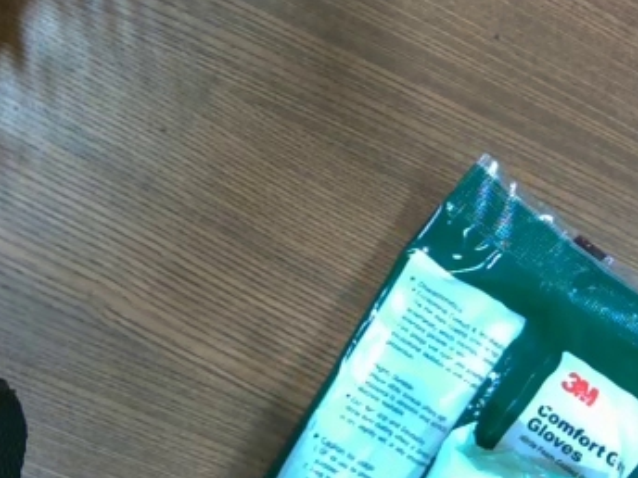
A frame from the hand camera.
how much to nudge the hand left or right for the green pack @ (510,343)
right by 0.068 meters
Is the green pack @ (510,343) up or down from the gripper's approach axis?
down
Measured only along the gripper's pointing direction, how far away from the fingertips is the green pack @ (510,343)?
about 0.116 meters
